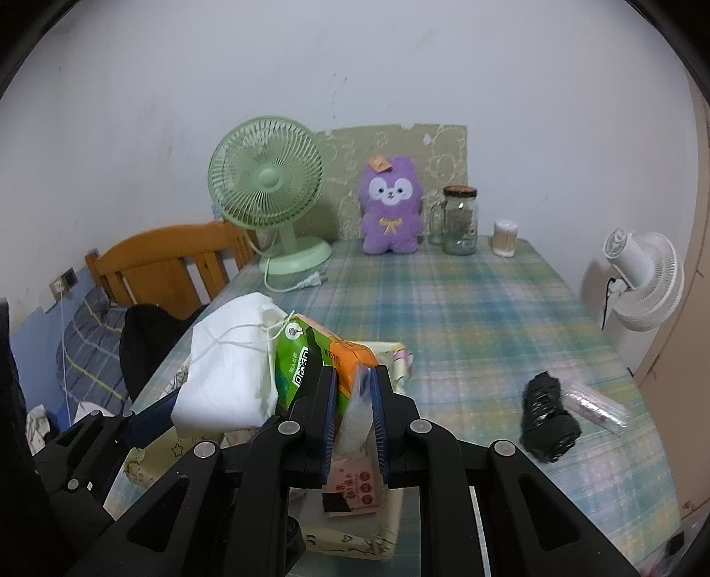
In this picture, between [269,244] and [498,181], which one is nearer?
[498,181]

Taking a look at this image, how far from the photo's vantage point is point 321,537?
0.10m

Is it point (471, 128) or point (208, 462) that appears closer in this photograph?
point (208, 462)

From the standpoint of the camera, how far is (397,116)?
0.50m

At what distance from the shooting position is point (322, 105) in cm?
50.0

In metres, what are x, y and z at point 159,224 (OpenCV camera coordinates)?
(-0.635, -0.268, 0.707)

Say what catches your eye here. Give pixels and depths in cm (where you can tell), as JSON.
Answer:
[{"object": "pink packet", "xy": [355, 484], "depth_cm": 19.0}, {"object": "purple plush", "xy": [391, 204], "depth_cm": 53.1}, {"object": "small cotton swab tub", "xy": [506, 233], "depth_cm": 49.9}, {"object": "black roll", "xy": [548, 417], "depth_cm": 19.5}, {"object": "clear packet", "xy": [595, 402]}, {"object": "green desk fan", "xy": [271, 187], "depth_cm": 42.3}]

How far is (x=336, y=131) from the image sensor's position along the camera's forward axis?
0.54 m

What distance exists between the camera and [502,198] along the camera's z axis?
0.57m

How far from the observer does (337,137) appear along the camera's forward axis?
1.783 ft

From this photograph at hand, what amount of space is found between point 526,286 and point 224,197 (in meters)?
0.56

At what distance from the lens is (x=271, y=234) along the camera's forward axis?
69.8 cm

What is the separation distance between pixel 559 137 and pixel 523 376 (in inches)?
24.20

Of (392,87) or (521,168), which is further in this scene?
(521,168)

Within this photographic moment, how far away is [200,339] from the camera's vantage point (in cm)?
16.1

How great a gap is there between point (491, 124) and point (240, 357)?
2.203 ft

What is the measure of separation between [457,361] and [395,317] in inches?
4.79

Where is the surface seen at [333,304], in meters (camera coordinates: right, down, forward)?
(-0.032, -0.003, 0.448)
